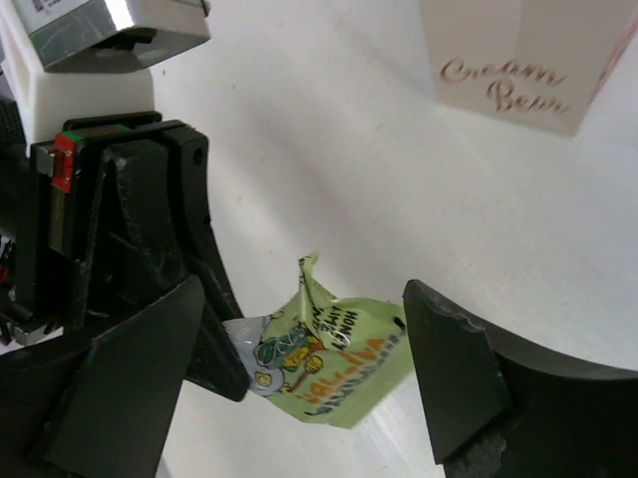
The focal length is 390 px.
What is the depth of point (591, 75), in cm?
22.6
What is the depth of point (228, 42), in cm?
43.4
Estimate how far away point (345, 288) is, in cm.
33.8
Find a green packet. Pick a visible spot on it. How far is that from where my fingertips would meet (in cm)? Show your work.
Where the fingertips would meet: pixel (302, 288), depth ≈ 14.9 cm
Green packet: pixel (324, 358), depth ≈ 17.3 cm
Forward = object depth - fingertip depth = 17.3 - 14.9 = 2.4 cm
Right of the fingertips ≈ 0.9 cm
Down from the fingertips ≈ 3.3 cm
Total distance = √(forward² + right² + down²) = √(2.4² + 0.9² + 3.3²) = 4.2 cm
